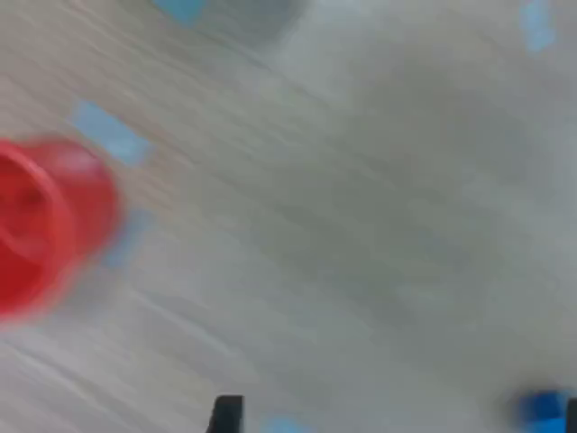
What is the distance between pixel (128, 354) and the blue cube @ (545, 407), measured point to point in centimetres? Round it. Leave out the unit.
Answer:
25
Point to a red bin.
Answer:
(46, 225)
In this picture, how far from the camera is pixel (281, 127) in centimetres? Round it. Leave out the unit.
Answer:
30
